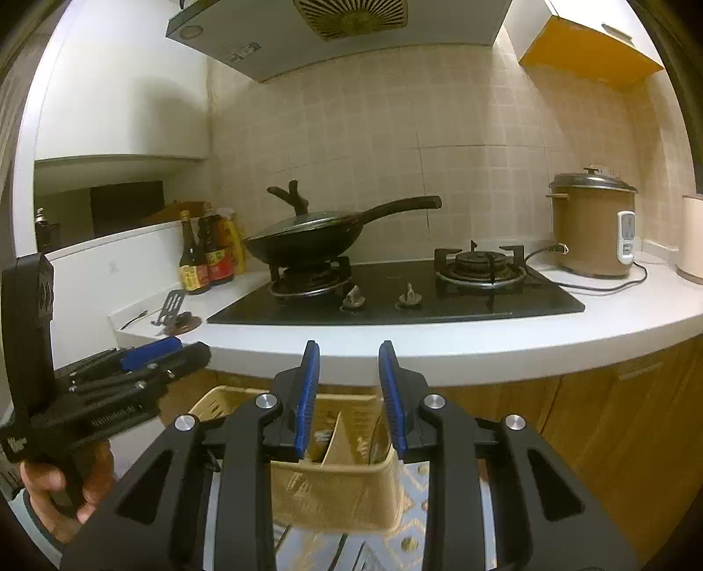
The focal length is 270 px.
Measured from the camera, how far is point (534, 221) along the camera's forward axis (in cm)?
73.0

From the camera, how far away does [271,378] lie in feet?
1.29

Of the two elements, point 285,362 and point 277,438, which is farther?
point 285,362

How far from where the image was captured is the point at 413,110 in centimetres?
72.4

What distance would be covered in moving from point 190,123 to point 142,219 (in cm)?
46.1

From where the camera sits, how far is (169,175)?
3.192 feet

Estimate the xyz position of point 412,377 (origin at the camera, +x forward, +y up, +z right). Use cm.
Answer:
(9.5, -3.4, 2.3)

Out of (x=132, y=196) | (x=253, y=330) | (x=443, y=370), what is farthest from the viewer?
(x=132, y=196)

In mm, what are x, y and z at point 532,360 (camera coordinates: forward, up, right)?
(282, -96, 234)

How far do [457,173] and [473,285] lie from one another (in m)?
0.45

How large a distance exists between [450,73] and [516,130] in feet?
0.94

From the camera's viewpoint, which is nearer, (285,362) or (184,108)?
(285,362)

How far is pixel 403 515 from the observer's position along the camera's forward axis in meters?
0.20

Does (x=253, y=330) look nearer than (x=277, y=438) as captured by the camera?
No

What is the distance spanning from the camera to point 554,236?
575 mm

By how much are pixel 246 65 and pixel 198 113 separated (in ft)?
1.04

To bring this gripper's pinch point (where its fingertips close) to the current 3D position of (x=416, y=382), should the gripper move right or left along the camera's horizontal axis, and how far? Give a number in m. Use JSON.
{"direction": "right", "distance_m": 0.023}

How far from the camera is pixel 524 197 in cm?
71.8

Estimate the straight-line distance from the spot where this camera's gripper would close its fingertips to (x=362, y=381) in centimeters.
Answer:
23.7

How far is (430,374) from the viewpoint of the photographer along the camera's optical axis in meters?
0.32

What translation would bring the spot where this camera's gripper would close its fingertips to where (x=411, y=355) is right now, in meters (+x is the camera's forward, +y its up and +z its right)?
(0.193, -0.050, 0.075)

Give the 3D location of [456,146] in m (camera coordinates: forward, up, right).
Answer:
(0.731, 0.441, 0.338)

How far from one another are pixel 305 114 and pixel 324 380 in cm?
86.7

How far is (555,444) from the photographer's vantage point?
330mm

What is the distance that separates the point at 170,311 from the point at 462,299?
1.869ft

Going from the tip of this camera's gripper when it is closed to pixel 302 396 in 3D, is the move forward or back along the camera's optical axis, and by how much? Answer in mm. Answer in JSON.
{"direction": "back", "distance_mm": 45}

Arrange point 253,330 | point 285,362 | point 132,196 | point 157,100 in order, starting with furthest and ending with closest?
point 132,196
point 157,100
point 253,330
point 285,362
